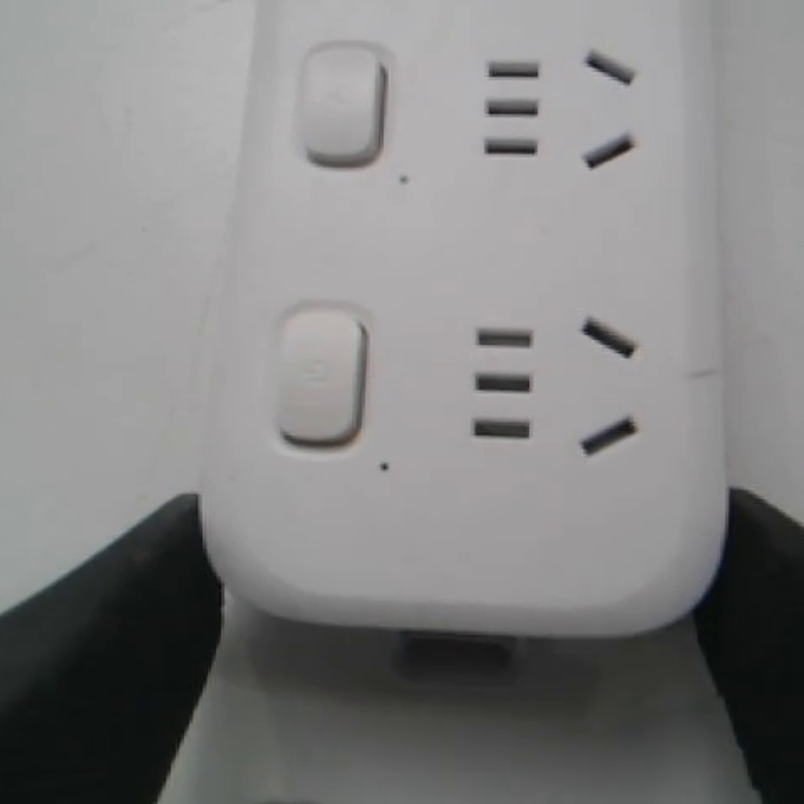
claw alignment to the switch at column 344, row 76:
0.6 inches left, then 2.7 inches up
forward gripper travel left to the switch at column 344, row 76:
0.6 inches
